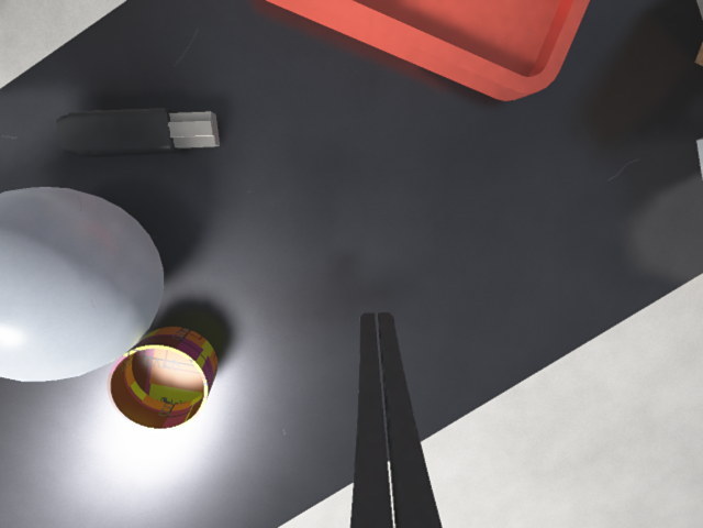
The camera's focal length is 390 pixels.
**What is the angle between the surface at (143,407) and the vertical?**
about 2°

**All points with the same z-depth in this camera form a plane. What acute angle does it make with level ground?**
about 15°

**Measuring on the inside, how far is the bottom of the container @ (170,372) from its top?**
about 1.6 cm

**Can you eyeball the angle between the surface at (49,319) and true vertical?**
about 67°

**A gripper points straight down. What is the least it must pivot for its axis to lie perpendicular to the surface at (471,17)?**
about 0°

